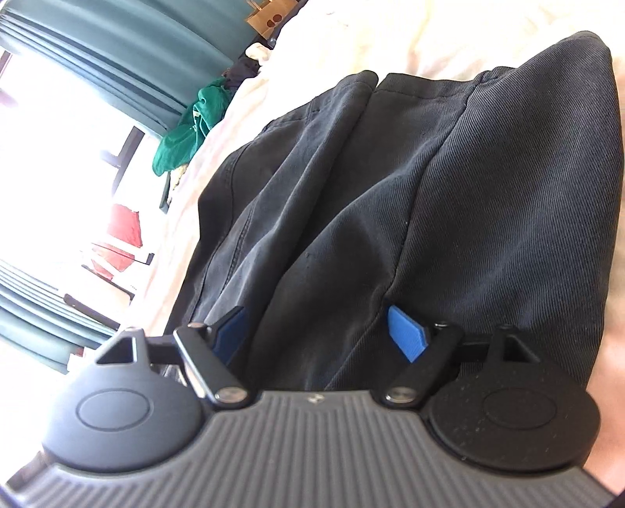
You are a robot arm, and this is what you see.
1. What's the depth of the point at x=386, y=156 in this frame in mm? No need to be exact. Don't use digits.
two hundred eight millimetres
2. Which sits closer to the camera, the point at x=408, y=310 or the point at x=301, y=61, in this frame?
the point at x=408, y=310
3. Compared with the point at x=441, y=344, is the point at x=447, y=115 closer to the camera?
no
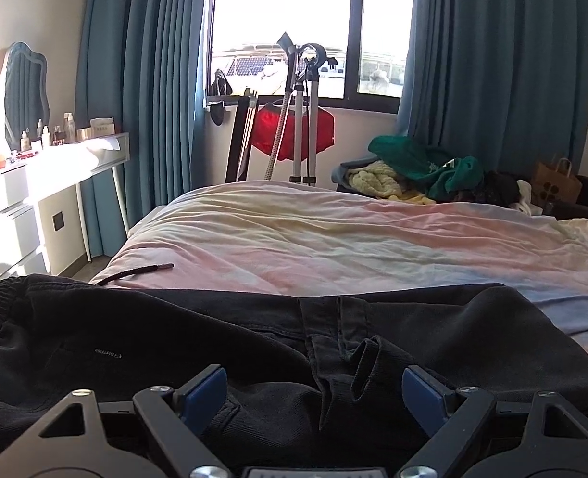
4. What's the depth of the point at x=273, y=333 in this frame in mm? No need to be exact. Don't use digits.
three hundred forty-nine millimetres
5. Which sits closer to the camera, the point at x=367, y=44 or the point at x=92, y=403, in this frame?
the point at x=92, y=403
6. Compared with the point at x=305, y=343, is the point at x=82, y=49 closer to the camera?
no
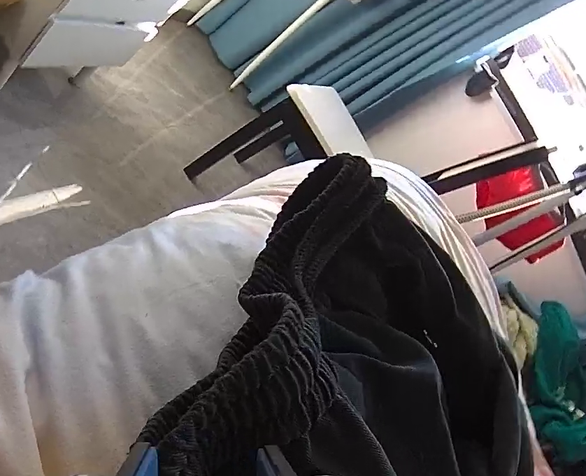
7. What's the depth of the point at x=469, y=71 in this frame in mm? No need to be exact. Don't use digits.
one thousand nine hundred seventy-four millimetres
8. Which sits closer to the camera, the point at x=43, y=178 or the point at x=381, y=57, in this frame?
the point at x=43, y=178
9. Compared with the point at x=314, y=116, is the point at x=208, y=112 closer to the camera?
no
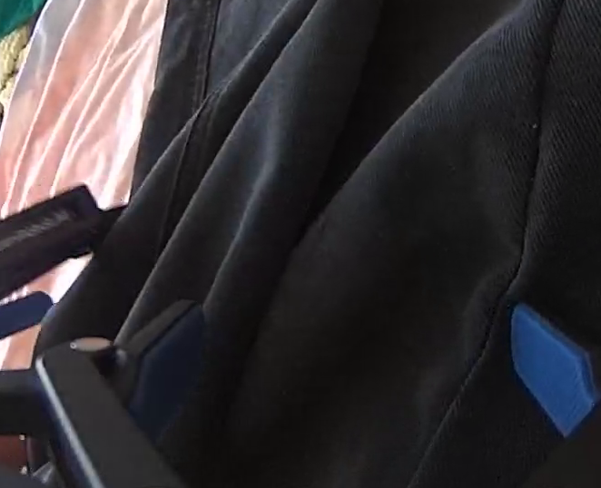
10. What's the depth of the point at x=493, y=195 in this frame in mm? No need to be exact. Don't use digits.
one hundred sixty millimetres
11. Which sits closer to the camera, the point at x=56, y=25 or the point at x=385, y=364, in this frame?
the point at x=385, y=364
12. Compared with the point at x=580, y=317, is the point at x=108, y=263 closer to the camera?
no
